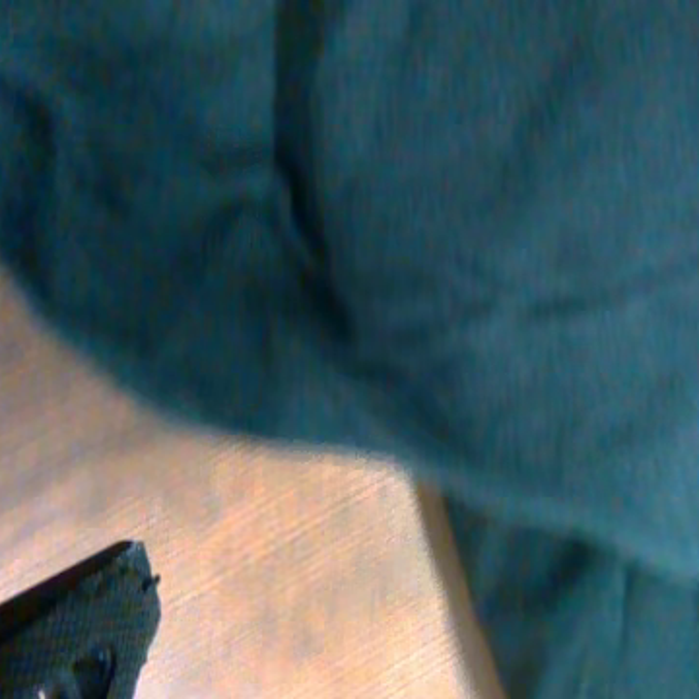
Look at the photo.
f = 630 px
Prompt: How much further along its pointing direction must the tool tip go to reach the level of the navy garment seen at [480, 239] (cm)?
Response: about 5.1 centimetres

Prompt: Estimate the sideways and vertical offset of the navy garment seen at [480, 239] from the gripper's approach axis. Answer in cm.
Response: right: 0.7 centimetres and up: 3.9 centimetres

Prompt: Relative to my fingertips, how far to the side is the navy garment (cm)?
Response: right: 0.7 centimetres

